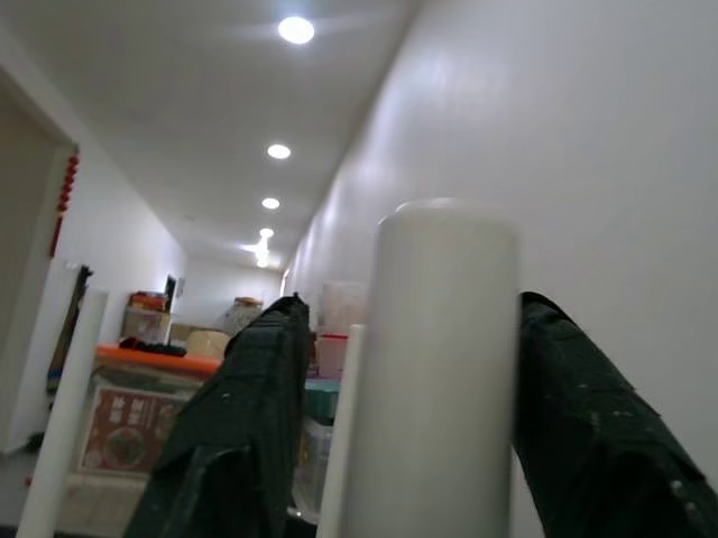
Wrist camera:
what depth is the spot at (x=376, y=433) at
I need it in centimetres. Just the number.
7.9
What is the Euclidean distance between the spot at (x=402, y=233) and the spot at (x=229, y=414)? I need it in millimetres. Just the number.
44
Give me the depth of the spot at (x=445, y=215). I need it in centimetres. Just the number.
8.3
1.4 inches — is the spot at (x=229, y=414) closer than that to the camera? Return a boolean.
false
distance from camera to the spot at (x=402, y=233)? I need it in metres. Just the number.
0.086
